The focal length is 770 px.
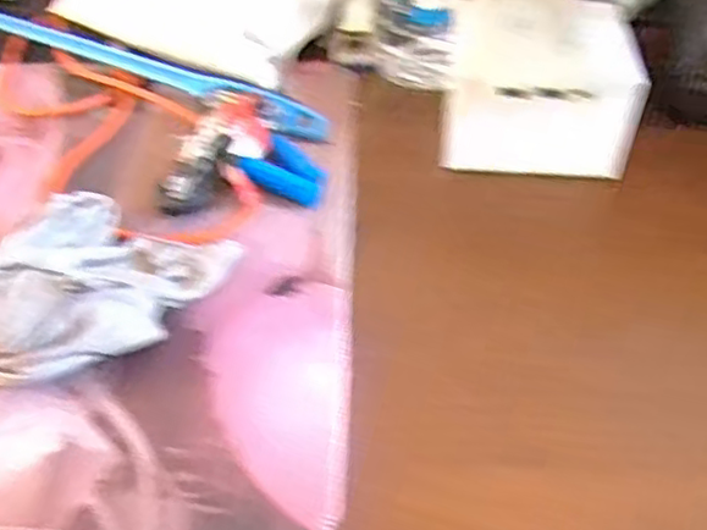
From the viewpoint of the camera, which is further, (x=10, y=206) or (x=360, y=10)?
(x=360, y=10)

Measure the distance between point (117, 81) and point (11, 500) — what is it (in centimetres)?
35.4

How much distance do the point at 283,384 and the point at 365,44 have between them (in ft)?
1.057

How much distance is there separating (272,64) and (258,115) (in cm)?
9.6

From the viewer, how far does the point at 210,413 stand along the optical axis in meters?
0.356

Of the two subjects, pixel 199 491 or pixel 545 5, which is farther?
pixel 545 5

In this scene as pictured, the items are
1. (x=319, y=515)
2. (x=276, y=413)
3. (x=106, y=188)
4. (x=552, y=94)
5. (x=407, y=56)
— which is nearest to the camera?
(x=319, y=515)

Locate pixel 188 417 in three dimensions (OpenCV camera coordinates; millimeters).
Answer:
(-78, 72, 354)

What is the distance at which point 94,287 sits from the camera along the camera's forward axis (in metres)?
0.363

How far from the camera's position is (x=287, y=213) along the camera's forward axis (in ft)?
1.495

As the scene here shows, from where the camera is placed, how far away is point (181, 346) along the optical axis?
0.381 m

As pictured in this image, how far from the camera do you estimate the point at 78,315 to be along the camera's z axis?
0.353m

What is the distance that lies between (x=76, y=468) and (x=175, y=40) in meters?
0.374

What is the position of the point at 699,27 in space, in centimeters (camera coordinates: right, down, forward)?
(21.5, -14.9, 51.5)

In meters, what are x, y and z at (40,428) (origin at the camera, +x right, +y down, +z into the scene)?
(-0.146, 0.076, 0.344)

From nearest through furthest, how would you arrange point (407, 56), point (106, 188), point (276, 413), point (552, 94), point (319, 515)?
point (319, 515) → point (276, 413) → point (552, 94) → point (106, 188) → point (407, 56)

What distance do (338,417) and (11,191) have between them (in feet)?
0.904

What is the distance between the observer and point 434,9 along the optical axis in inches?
21.12

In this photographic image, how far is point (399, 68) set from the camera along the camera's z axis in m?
0.599

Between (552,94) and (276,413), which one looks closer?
(276,413)

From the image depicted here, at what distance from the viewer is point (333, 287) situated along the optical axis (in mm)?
418

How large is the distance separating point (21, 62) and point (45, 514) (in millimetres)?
413

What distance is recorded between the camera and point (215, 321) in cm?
39.4
